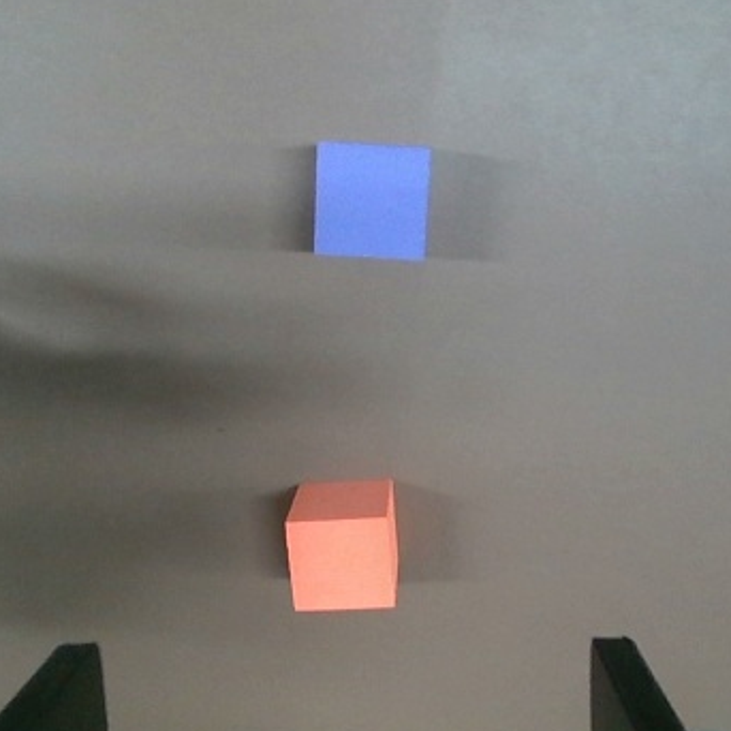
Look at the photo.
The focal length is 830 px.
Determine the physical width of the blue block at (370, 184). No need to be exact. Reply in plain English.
About 6cm across.

